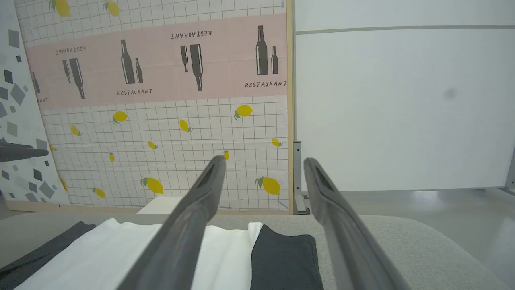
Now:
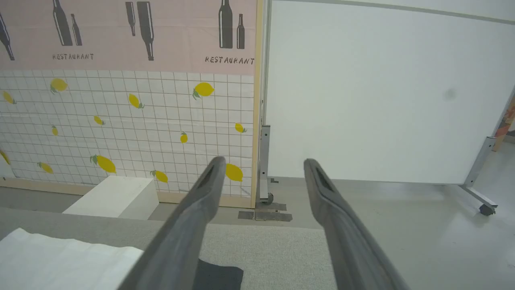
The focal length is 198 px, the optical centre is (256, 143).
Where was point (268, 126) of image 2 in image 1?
[300, 142]
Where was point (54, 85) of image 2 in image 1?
[116, 117]
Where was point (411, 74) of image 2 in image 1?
[429, 83]
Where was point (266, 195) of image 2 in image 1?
[304, 209]
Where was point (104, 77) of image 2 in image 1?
[159, 107]
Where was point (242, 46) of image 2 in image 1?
[276, 72]
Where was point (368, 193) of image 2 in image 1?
[407, 203]
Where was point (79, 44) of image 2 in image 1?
[141, 81]
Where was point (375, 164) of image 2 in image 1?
[409, 172]
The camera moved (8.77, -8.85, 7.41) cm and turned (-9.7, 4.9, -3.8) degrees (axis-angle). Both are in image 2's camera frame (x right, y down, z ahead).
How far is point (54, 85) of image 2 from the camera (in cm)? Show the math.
Same point in image 1: (116, 117)
Lens distortion: too large to triangulate
Depth ≈ 77.2 cm
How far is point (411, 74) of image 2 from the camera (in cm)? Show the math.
Same point in image 1: (429, 83)
Lens distortion: too large to triangulate
Depth ≈ 86.4 cm
